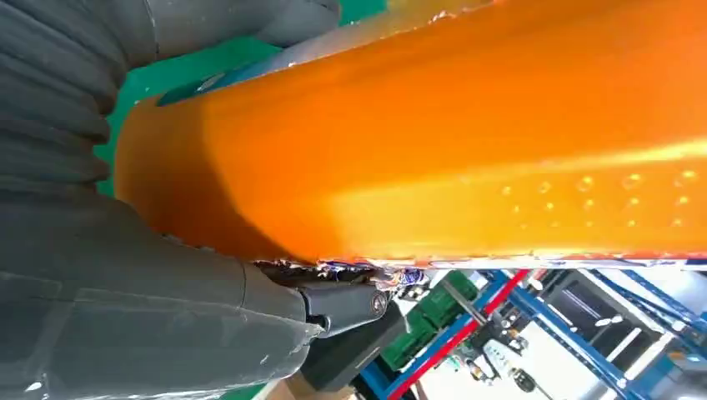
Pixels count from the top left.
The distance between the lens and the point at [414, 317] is 243.0 centimeters.
